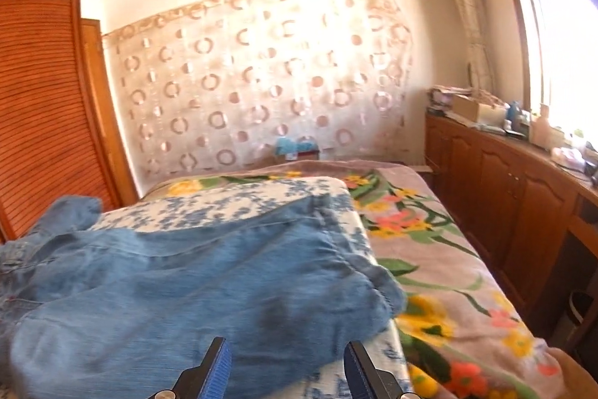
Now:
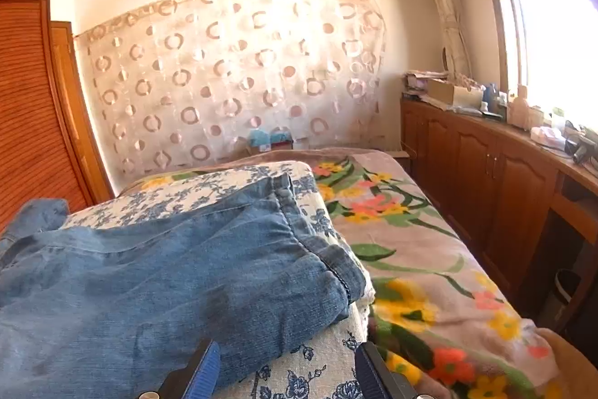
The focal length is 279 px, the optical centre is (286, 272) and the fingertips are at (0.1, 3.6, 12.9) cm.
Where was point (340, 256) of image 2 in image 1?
[384, 276]
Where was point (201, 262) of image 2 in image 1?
[255, 273]
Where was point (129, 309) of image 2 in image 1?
[186, 314]
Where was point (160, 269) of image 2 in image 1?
[213, 277]
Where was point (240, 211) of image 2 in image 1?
[286, 226]
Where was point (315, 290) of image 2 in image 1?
[363, 305]
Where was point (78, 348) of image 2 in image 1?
[135, 348]
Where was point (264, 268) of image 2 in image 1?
[315, 282]
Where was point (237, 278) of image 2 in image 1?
[291, 290]
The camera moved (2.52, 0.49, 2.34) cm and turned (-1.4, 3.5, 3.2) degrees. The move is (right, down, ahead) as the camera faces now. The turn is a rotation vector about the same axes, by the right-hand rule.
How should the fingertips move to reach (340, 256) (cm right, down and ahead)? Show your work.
In image 1: (384, 276)
Lens distortion: too large to triangulate
Depth by eye ≈ 17.4 cm
Right of the camera = (x - centre x) * depth / focal length = (340 - 286) * 17.4 / 279 = 3.4 cm
Down from the camera = (y - centre y) * depth / focal length = (256 - 272) * 17.4 / 279 = -1.0 cm
Offset = (right, down, depth) - fingertips = (3.4, -1.0, 17.4) - (0.1, 3.6, 12.9) = (3.3, -4.6, 4.5) cm
Would the fingertips close on that exact spot? no
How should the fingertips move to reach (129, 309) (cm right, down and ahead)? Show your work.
In image 1: (186, 314)
Lens distortion: too large to triangulate
Depth by eye ≈ 17.4 cm
Right of the camera ≈ -11.1 cm
Down from the camera ≈ 2.6 cm
Offset = (right, down, depth) - fingertips = (-11.1, 2.6, 17.4) - (0.1, 3.6, 12.9) = (-11.2, -1.0, 4.5) cm
Would the fingertips close on that exact spot? no
